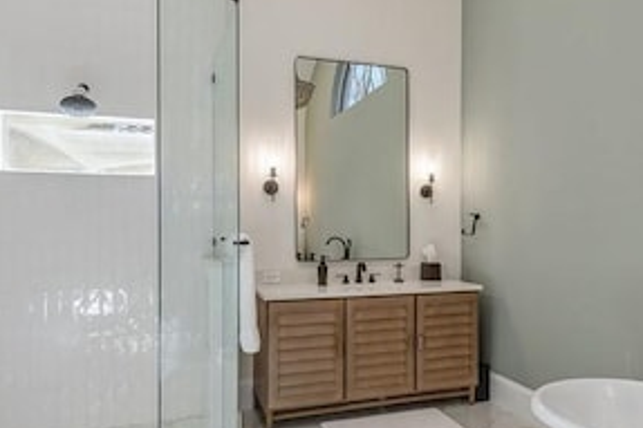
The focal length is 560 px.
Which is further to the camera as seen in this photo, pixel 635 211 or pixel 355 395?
pixel 355 395

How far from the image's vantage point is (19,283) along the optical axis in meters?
3.37

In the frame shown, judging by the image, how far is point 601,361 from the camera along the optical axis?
2.76m

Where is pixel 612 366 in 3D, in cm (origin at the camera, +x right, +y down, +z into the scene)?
(151, 79, 268)

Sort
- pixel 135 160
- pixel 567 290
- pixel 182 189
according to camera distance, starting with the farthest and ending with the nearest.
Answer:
pixel 135 160 → pixel 567 290 → pixel 182 189

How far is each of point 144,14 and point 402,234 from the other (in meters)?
2.15

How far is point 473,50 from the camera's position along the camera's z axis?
399 centimetres

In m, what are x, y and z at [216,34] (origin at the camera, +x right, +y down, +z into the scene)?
(-0.44, -0.80, 2.62)

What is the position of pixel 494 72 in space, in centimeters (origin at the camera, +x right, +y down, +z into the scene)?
(121, -97, 374)

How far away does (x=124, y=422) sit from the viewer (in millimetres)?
3490

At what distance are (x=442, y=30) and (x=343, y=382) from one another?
2.61 metres

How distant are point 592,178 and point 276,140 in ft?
6.60

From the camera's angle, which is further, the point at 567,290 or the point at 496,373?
the point at 496,373

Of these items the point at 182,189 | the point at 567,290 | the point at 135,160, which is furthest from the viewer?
the point at 135,160

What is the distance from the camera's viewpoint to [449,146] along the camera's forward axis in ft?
13.5

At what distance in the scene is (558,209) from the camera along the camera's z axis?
3.09 metres

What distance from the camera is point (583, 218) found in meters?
2.90

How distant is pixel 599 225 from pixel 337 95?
1.94 m

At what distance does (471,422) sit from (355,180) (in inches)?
69.1

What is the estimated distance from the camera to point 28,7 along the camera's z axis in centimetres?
340

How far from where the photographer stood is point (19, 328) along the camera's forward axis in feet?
11.0

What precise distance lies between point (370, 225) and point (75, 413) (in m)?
2.09

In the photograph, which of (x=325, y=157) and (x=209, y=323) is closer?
(x=209, y=323)
